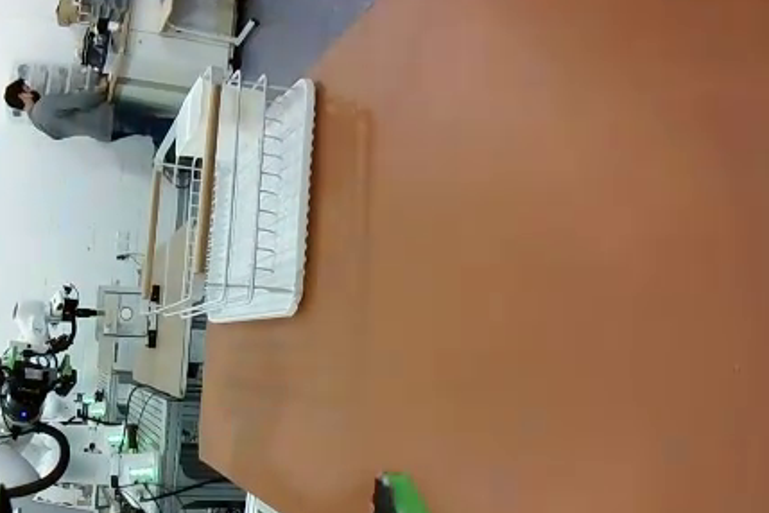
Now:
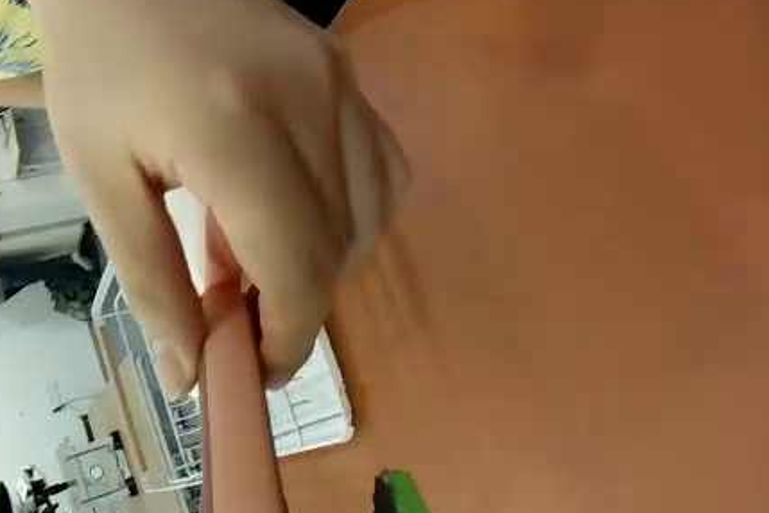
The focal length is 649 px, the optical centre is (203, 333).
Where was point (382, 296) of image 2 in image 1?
[348, 207]
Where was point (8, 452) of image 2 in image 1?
[61, 278]
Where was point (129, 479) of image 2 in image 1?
[152, 331]
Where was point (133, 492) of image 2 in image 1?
[151, 343]
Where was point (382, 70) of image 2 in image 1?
[402, 37]
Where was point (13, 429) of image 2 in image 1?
[74, 259]
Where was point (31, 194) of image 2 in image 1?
[168, 53]
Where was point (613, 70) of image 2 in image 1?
[526, 83]
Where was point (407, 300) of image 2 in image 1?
[360, 215]
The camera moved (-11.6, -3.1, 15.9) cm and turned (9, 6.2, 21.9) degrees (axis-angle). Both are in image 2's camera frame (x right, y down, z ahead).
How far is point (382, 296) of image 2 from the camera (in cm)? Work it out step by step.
In image 1: (348, 207)
Lens distortion: small
Corrected for the turn = (348, 207) rotated by (-9, -6.2, -21.9) degrees = (239, 279)
Parallax in x = 239 - 382 = -143 px
Pixels from centre = 239 - 203 = 36 px
Depth = (focal length × move right - pixels from centre × move ahead) / parallax = (649 × (-11.6) - 36 × 15.9) / (-143) = (-7528.4 - 572.4) / (-143) = -8100.8 / (-143) = 56.6 cm
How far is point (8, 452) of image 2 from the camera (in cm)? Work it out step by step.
In image 1: (61, 278)
Lens distortion: too large to triangulate
Depth ≈ 547.1 cm
